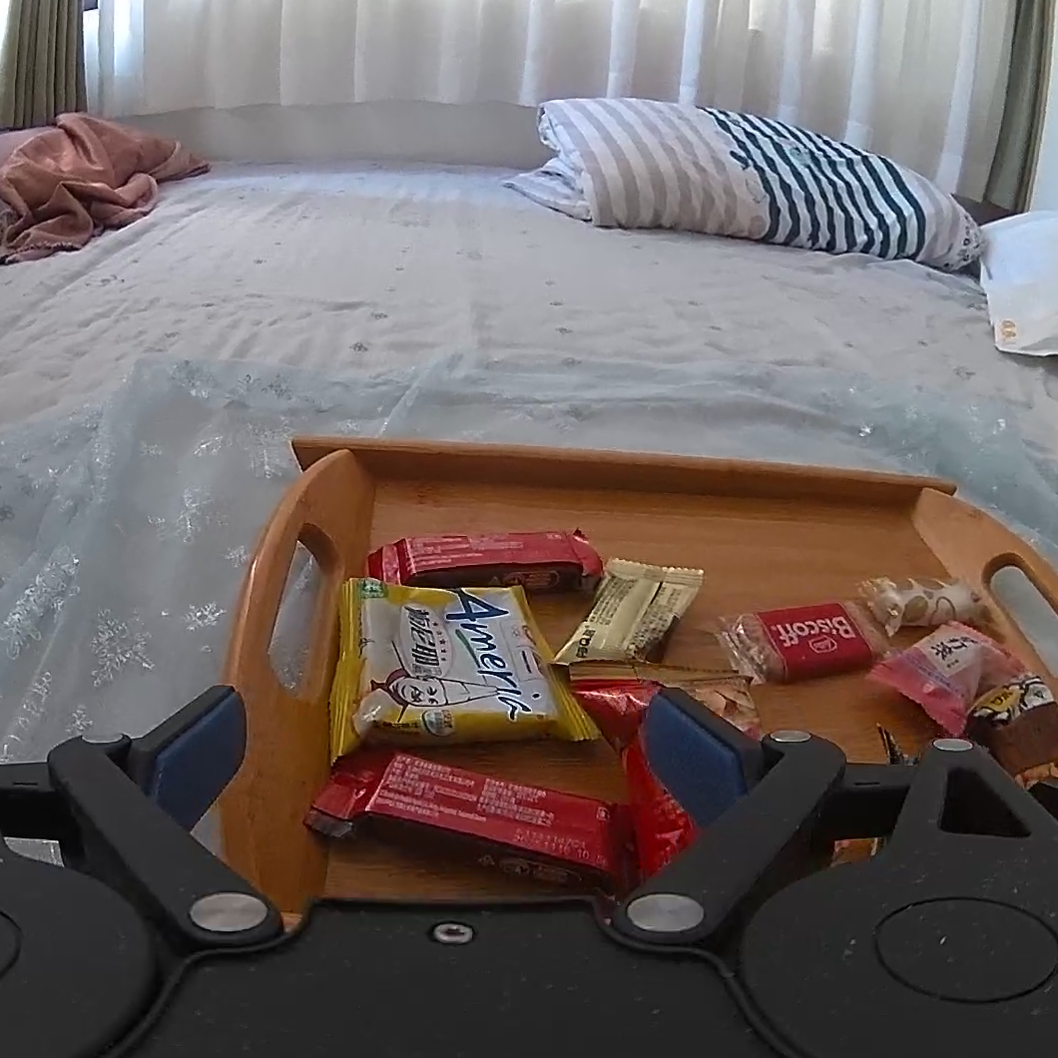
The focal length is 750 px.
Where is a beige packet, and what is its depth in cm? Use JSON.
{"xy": [642, 601], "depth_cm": 27.8}
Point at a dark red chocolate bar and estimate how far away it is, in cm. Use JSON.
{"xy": [536, 560], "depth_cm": 28.9}
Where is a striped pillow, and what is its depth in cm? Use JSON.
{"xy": [636, 164], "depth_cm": 103.0}
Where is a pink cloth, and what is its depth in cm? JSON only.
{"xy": [43, 182], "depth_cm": 85.2}
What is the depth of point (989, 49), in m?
1.213
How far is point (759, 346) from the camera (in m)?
0.620
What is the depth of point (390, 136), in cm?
144.5
